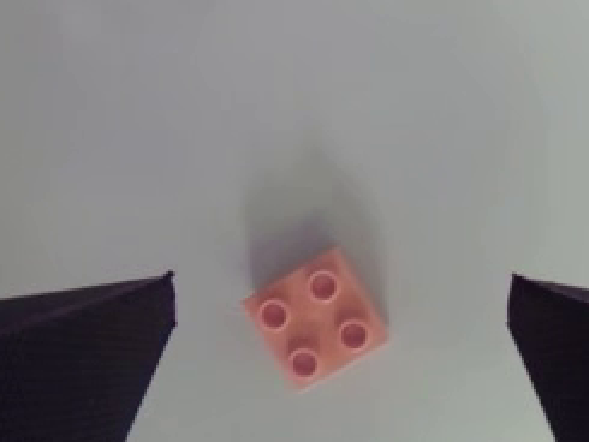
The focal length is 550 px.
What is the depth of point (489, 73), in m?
0.175
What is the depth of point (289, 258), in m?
0.169
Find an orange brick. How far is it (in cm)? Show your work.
Pixel: (313, 313)
Edge pixels: (290, 275), (344, 366)
Size in the image = √((344 − 290)² + (366 − 275)²) = 106 px
Physical size ≈ 3.1 cm
Depth = focal length × physical size ÷ size in the image = 550 × 3.1 ÷ 106 = 16.1 cm
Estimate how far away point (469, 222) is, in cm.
16.9
